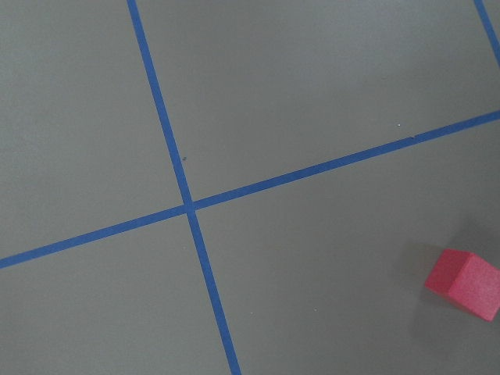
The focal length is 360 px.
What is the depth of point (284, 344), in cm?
39.2
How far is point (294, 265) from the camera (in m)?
0.401
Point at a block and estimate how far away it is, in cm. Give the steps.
Position in the image: (462, 277)
Endpoints: (455, 306), (482, 260)
Apparent size = √((482 − 455)² + (306 − 260)²) = 53 px
Physical size ≈ 5.2 cm
Distance = focal length × physical size / apparent size = 360 × 5.2 / 53 = 35.3 cm
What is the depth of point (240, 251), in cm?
40.2
